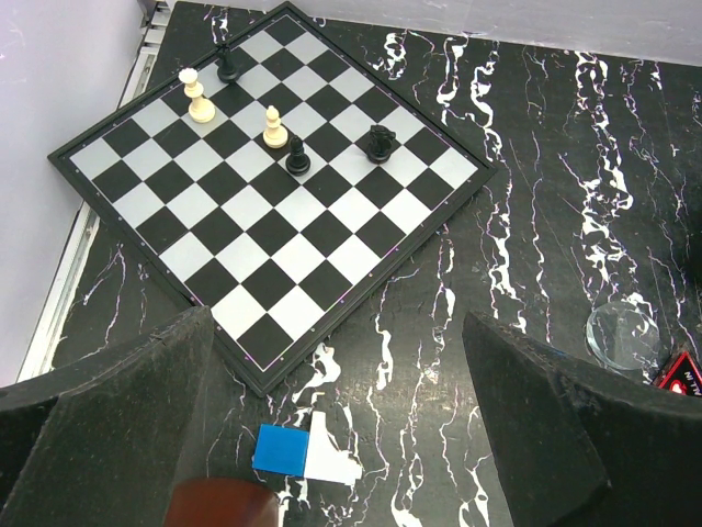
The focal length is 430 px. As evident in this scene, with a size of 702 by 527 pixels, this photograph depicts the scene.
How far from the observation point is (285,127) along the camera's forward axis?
43.9 cm

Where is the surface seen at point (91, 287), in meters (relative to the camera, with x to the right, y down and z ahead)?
(-0.233, 0.018, 0.394)

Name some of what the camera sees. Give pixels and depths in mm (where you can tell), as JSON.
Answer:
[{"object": "clear disc", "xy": [623, 332]}, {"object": "chessboard", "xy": [263, 177], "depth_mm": 417}, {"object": "blue-white block", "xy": [302, 456], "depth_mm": 321}]

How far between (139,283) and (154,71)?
252mm

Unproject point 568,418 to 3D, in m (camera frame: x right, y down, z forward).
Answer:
(0.044, 0.029, 0.082)

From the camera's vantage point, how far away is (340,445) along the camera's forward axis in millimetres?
356

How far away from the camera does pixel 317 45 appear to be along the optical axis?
1.576 feet

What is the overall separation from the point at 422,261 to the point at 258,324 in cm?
16.6

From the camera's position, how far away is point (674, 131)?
485 mm

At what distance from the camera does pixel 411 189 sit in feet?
1.377

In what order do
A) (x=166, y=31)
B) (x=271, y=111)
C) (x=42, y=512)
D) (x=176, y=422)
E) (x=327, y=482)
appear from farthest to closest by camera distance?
1. (x=166, y=31)
2. (x=271, y=111)
3. (x=327, y=482)
4. (x=176, y=422)
5. (x=42, y=512)

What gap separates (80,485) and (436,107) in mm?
486

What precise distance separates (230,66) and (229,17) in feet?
0.380

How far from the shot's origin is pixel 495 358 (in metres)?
0.121

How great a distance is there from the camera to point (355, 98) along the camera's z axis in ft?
1.496

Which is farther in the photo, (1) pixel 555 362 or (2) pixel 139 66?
(2) pixel 139 66

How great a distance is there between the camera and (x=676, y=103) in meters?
0.499

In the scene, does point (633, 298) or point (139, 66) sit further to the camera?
point (139, 66)
